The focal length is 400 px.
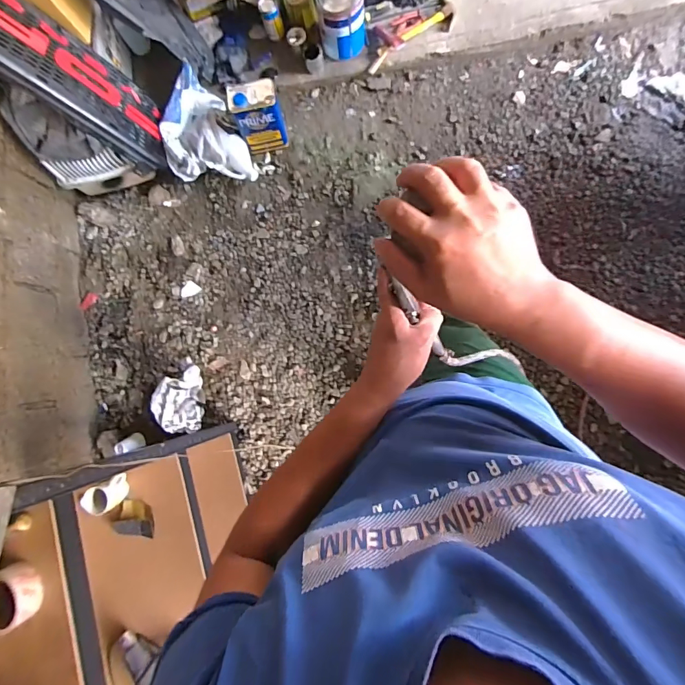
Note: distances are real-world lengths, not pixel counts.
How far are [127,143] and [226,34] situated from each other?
0.657 meters

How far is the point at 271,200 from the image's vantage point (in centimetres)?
158.2

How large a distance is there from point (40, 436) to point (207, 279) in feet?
2.736

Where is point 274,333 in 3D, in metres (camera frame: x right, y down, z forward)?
(-0.275, -0.040, 1.561)

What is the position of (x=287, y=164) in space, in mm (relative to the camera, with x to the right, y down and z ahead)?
(-231, -731, 1585)

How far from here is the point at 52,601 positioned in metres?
0.711

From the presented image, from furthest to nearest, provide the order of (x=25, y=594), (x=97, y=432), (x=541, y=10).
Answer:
1. (x=97, y=432)
2. (x=541, y=10)
3. (x=25, y=594)

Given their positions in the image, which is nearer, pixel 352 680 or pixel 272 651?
pixel 352 680

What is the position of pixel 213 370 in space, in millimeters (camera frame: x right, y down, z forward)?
(-517, 109, 1557)

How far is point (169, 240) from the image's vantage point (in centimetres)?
156.5

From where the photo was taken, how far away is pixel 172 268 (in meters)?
1.594

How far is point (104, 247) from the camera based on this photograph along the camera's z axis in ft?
5.212

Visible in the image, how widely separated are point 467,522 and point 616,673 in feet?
0.360

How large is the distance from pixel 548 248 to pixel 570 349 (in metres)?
1.345

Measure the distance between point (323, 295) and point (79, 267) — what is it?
104.9 cm

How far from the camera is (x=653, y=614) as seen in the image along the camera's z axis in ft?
0.659

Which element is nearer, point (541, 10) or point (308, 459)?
point (308, 459)

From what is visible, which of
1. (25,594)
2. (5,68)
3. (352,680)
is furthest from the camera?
(5,68)

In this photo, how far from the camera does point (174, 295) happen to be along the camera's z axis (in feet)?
5.213

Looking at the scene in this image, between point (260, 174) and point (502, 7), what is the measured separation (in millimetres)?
1091

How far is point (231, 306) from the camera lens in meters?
1.585

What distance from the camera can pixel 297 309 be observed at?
1.554 metres

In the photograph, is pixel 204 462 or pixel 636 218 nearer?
pixel 204 462
